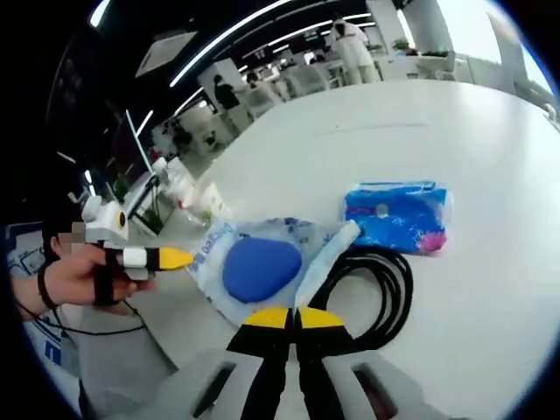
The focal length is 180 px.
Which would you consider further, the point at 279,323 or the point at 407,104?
the point at 407,104

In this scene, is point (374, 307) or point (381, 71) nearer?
point (374, 307)

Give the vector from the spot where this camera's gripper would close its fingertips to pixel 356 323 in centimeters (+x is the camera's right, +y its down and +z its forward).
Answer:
(5.5, 4.7, 2.3)

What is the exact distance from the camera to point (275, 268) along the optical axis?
16.7cm

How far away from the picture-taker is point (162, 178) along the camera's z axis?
30.5 centimetres

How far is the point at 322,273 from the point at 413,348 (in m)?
0.121

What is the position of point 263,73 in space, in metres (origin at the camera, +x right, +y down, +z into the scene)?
(-0.446, -2.665, 2.621)

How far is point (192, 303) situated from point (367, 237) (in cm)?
28.3

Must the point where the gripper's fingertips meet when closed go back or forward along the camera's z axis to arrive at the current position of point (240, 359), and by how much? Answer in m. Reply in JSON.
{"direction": "back", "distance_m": 0.074}

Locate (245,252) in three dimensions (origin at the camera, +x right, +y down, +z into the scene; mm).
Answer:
(-49, 39, 205)

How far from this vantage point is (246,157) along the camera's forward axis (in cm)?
55.8

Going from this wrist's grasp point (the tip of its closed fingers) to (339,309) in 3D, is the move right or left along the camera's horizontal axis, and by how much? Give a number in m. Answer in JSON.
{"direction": "right", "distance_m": 0.041}

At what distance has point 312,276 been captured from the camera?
0.390 feet

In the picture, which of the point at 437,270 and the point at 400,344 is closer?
the point at 400,344

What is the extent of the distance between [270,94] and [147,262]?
2821mm

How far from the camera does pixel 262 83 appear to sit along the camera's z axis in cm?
216.0

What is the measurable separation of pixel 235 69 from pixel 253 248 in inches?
167.61

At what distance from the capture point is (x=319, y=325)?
79 mm

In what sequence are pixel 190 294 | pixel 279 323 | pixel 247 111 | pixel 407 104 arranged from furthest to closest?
pixel 247 111
pixel 407 104
pixel 190 294
pixel 279 323

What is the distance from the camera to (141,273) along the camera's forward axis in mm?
173

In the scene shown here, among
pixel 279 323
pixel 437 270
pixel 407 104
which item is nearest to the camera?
pixel 279 323

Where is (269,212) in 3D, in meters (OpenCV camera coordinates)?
(-0.033, -0.010, 0.320)

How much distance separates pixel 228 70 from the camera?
2865mm

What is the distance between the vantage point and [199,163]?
3590 millimetres

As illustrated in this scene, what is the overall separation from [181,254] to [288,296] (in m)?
0.153

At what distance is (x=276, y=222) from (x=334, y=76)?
114.75 inches

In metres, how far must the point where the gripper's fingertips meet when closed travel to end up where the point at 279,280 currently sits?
0.033
